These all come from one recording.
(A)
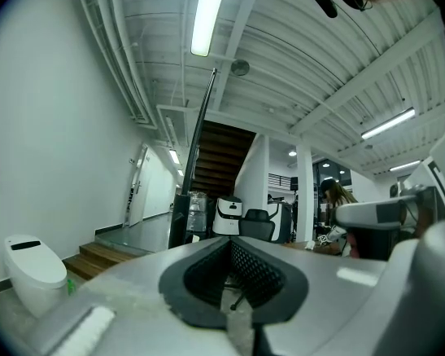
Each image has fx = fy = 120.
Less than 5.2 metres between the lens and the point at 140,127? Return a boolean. True
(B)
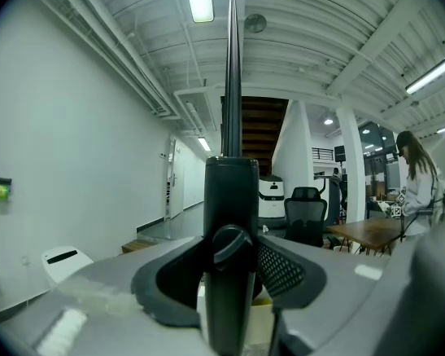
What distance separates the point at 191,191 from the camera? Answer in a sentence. In camera coordinates, the point at 191,191 has a depth of 4.37 metres.
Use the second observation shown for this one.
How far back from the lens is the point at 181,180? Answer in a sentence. From the look of it, the point at 181,180 is 3.52 metres from the camera.
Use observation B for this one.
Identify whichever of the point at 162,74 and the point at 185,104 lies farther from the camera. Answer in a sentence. For the point at 162,74 versus the point at 185,104, the deeper object is the point at 185,104.
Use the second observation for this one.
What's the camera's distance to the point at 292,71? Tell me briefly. The point at 292,71 sits 1.32 metres from the camera.
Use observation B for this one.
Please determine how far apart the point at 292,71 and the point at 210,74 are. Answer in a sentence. Going straight from the point at 292,71 to the point at 210,74 covers 1.29 metres.
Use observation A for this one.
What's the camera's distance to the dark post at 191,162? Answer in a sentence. The image puts the dark post at 191,162 at a depth of 0.34 metres.
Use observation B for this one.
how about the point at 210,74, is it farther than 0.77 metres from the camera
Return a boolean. True
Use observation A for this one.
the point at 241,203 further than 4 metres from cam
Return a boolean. False
